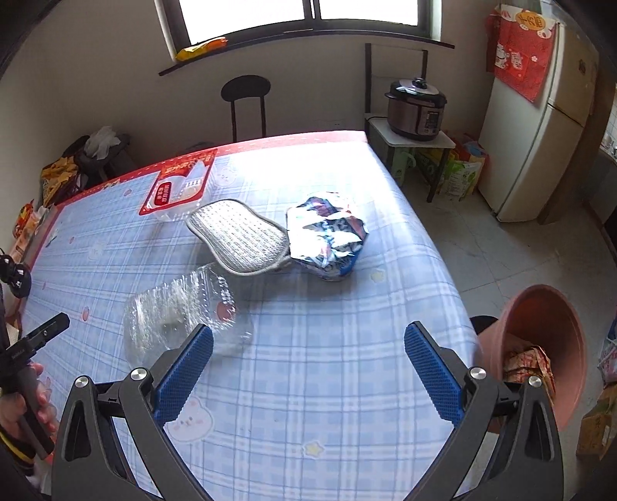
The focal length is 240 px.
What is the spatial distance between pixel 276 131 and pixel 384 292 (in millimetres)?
1257

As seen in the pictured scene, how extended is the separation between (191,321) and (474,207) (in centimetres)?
161.1

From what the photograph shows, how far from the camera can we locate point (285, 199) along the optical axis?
344 millimetres

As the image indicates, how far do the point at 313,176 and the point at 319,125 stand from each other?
1.055 metres

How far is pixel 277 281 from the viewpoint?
0.270 m

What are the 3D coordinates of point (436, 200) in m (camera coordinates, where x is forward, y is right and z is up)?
(1.286, 0.801, 0.347)

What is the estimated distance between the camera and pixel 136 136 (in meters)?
1.003

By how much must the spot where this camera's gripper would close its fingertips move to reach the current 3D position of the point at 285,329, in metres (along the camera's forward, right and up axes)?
(0.108, -0.024, -0.039)

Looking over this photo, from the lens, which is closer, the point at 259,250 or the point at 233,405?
the point at 233,405

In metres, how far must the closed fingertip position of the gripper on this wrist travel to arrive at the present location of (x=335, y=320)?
0.114

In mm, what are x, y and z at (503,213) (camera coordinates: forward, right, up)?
(1075, 1207, 265)

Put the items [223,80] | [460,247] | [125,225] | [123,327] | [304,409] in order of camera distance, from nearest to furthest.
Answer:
[304,409]
[123,327]
[125,225]
[223,80]
[460,247]

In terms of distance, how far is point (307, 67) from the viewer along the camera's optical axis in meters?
0.910

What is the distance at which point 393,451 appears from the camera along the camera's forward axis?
0.470 ft

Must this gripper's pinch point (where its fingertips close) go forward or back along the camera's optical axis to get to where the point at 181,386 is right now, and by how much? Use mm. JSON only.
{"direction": "back", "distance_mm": 55}

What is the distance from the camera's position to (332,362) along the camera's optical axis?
0.212m

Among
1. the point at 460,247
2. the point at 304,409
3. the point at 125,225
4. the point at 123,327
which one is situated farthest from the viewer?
the point at 460,247

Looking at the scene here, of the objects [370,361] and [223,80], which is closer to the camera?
[370,361]

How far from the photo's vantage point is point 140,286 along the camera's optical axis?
0.289 meters

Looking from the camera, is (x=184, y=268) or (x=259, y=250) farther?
(x=184, y=268)

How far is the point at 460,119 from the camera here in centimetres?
113.5

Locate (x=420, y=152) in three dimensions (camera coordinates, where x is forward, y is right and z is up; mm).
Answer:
(1257, 708, 645)

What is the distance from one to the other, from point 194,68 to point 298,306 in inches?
49.38

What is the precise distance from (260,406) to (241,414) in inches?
0.91

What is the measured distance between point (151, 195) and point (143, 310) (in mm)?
205

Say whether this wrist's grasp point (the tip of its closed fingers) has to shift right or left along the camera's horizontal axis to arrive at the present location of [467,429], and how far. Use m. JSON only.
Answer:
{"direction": "right", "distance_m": 0.042}

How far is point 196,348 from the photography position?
9.2 centimetres
